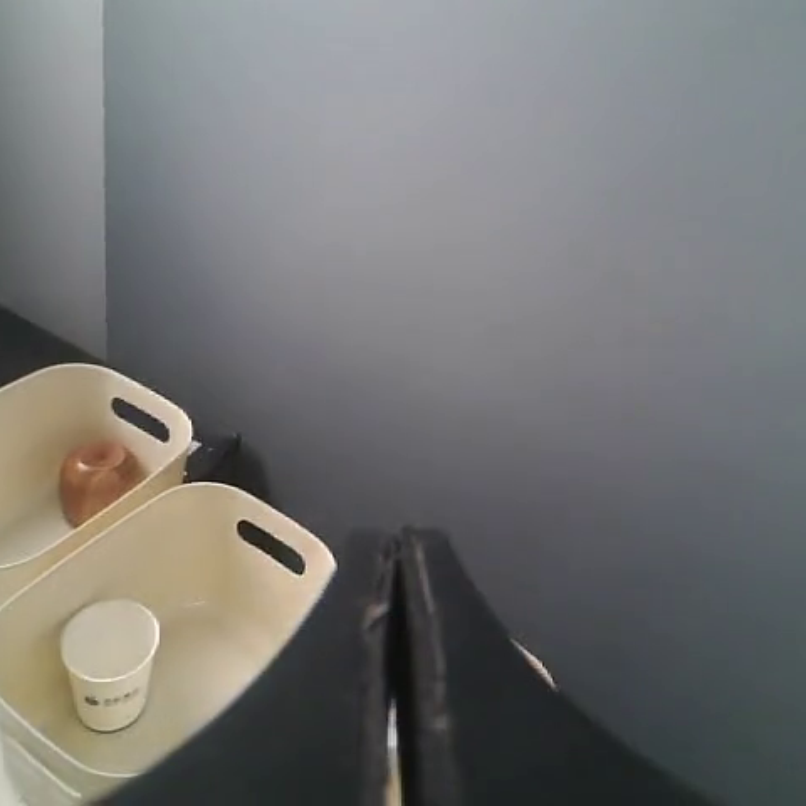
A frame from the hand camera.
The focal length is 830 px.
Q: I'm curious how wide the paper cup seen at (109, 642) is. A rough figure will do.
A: The paper cup seen at (109, 642) is approximately 6 centimetres in width.
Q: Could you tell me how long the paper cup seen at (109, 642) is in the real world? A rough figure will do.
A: Judging from the image, the paper cup seen at (109, 642) is about 10 centimetres long.
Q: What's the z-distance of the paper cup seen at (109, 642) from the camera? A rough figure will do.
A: The paper cup seen at (109, 642) lies at roughly 66 centimetres from the camera.
